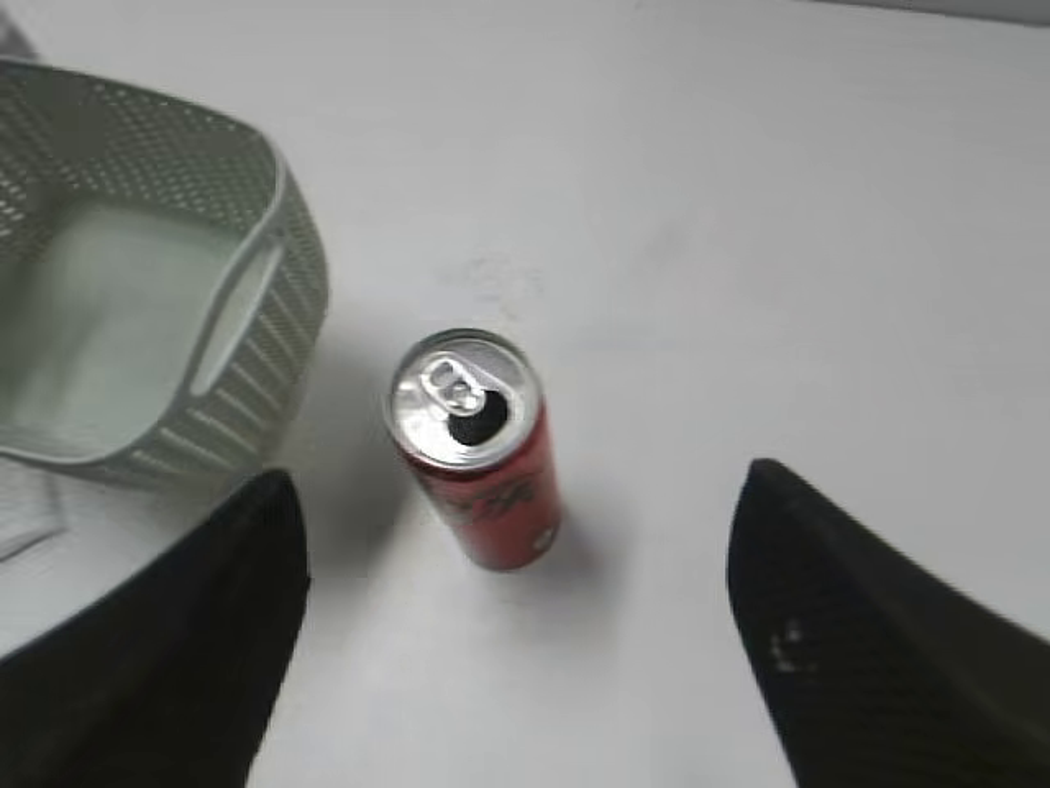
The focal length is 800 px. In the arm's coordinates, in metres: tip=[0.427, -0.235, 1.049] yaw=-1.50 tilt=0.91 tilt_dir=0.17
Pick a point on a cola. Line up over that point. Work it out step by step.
Cola: at (479, 447)
Where the gripper would land: (587, 698)
Error right in the picture ~ -0.028 m
Error up in the picture ~ 0.064 m
Picture right, in the arm's axes = (cos(yaw), sin(yaw)) = (cos(-1.50), sin(-1.50)) = (0.071, -0.997)
Picture up, in the arm's axes = (-sin(yaw), cos(yaw)) = (0.997, 0.071)
Move = error right * picture right + error up * picture up = -0.028 * (0.071, -0.997) + 0.064 * (0.997, 0.071) = (0.062, 0.032) m
New position = tip + move = (0.427, -0.235) + (0.062, 0.032) = (0.489, -0.203) m
Length of the move = sqrt(0.062**2 + 0.032**2) = 0.070 m
Lined up before the move (within 0.02 m)? 0.070 >= 0.02, so no
